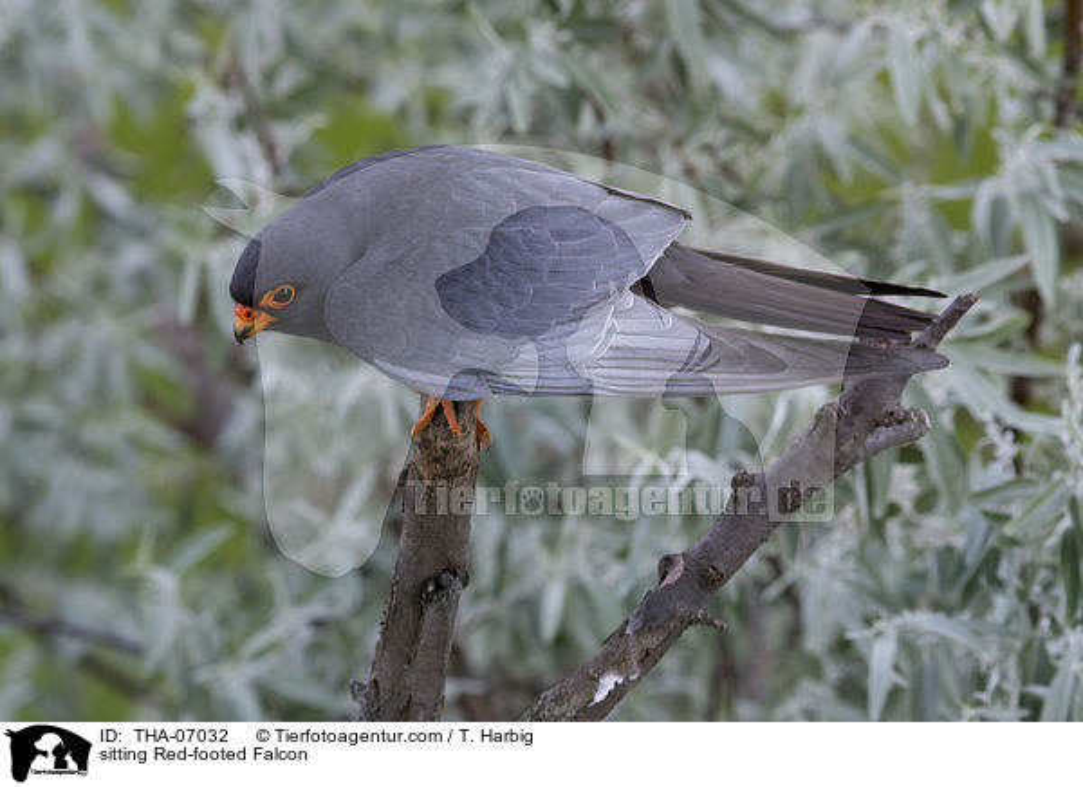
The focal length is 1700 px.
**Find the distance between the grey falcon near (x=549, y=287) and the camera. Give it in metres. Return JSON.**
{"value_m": 0.65}

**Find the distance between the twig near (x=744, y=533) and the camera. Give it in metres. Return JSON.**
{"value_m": 0.70}

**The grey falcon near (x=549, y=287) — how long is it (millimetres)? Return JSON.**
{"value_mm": 266}

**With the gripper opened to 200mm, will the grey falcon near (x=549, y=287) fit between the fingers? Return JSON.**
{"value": true}

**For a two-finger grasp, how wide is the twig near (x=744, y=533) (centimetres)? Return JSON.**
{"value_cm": 2}

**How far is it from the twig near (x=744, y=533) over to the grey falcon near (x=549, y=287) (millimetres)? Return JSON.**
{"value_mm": 139}

